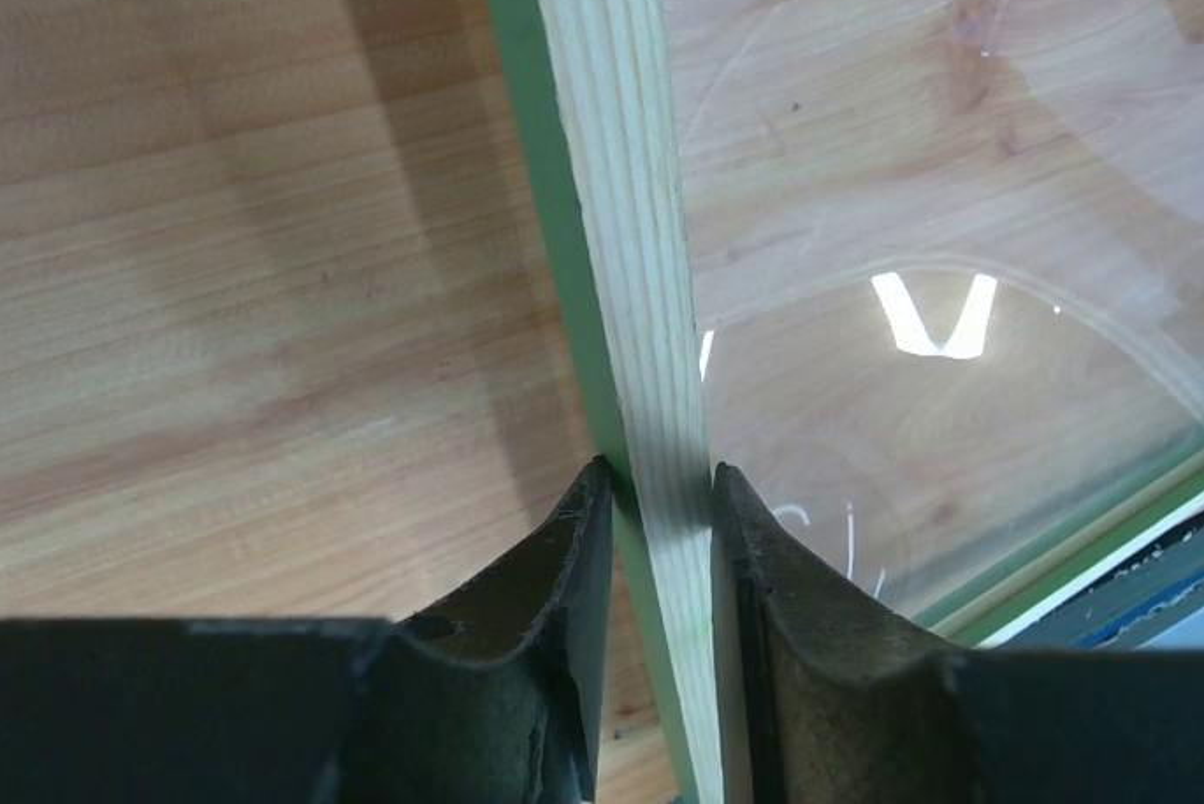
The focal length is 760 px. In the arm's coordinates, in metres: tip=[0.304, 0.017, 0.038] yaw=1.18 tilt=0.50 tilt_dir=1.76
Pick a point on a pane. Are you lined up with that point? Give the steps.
Pane: pixel (1037, 157)
Where the gripper would land: (663, 478)
Error right in the image ≈ 0.116 m
Error up in the image ≈ 0.040 m
Image right, in the arm's axes = (cos(yaw), sin(yaw)) = (cos(1.18), sin(1.18)) = (0.381, 0.925)
Image up, in the arm's axes = (-sin(yaw), cos(yaw)) = (-0.925, 0.381)
Move = error right × image right + error up × image up = 0.116 × (0.381, 0.925) + 0.040 × (-0.925, 0.381) = (0.007, 0.123) m
New position = tip + move = (0.304, 0.017) + (0.007, 0.123) = (0.311, 0.140) m
Length of the move = √(0.007² + 0.123²) = 0.123 m
Lined up (within 0.02 m)? 0.123 ≥ 0.02, so no
